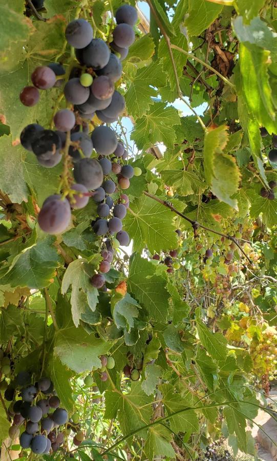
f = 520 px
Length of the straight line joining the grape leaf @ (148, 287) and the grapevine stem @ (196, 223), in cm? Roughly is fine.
14 cm
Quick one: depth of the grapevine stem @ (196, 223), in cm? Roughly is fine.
73 cm
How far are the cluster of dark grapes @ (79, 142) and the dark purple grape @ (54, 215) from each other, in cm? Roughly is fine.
5 cm
